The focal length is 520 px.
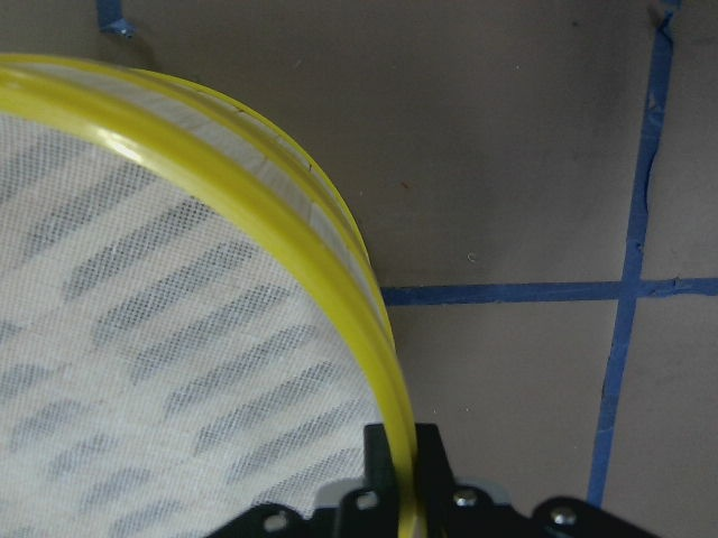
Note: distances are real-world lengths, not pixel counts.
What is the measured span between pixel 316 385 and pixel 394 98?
137mm

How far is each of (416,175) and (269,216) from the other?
0.492 feet

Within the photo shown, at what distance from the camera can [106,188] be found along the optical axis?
5.39 inches

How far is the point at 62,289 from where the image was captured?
148 millimetres

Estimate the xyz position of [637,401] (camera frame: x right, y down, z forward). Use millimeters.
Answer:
(153, 74, 289)

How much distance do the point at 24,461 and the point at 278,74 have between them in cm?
17.3

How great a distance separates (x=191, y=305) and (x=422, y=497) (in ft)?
0.266

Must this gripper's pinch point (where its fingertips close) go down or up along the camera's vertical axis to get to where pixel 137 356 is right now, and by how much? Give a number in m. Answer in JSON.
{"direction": "up", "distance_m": 0.031}

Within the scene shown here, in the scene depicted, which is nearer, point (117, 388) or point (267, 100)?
point (117, 388)

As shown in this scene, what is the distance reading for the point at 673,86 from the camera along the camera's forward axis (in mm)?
240

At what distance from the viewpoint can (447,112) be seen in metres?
0.236

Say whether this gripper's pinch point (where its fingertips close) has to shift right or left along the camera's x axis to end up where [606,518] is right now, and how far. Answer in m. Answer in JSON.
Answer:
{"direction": "right", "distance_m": 0.038}

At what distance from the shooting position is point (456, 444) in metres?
0.288

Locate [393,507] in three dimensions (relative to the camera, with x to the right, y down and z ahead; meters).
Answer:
(0.007, 0.051, 0.113)

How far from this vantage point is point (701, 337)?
0.280 metres

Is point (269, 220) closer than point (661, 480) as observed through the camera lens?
Yes

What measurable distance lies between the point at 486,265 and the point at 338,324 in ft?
0.528

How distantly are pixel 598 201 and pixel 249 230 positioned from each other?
20.5cm

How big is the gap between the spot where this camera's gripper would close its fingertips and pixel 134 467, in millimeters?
85

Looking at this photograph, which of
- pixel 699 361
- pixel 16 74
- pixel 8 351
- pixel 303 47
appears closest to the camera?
pixel 16 74

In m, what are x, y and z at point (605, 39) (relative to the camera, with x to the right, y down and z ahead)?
(0.109, -0.102, 0.231)

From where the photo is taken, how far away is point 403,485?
0.134 meters

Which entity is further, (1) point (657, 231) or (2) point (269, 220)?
(1) point (657, 231)

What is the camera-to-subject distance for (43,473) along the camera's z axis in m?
0.168

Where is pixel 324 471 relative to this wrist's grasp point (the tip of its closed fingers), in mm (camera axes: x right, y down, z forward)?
(-23, 7, 5)

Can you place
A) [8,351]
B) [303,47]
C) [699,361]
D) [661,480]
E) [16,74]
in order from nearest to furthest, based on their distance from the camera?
[16,74]
[8,351]
[303,47]
[699,361]
[661,480]

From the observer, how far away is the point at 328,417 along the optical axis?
15.9 centimetres
